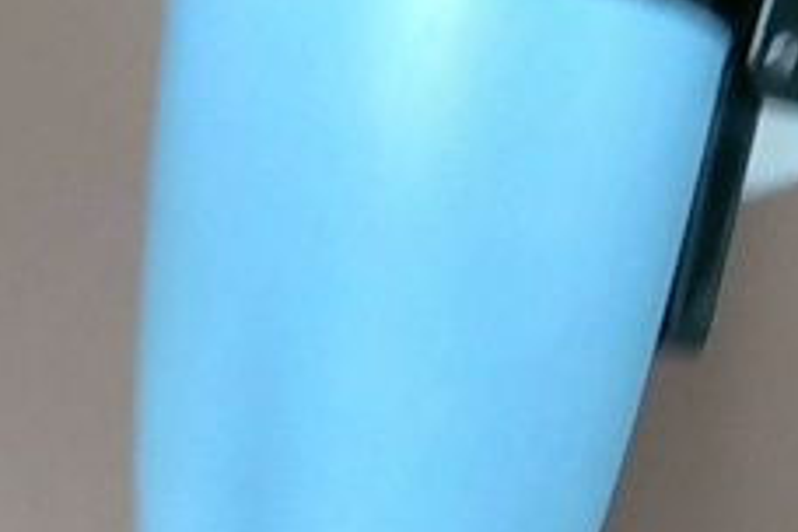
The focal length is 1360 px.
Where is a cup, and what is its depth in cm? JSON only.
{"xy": [432, 148], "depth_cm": 18.5}
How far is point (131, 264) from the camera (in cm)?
58.9
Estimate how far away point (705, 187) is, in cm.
22.3
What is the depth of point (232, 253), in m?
0.201
